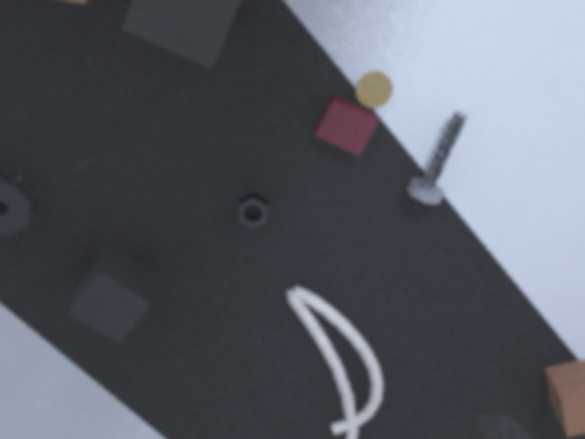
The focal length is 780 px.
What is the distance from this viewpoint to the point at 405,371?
1.598ft

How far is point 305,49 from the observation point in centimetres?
39.9

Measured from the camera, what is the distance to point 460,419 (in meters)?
0.505

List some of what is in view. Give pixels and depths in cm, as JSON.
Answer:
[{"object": "coin", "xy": [373, 90], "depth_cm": 40.7}, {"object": "block", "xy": [346, 124], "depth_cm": 40.4}, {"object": "bolt", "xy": [437, 163], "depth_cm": 41.4}, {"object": "nut", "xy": [252, 218], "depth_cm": 43.4}]

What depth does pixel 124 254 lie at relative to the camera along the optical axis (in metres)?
0.443

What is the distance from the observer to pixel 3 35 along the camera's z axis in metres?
0.391
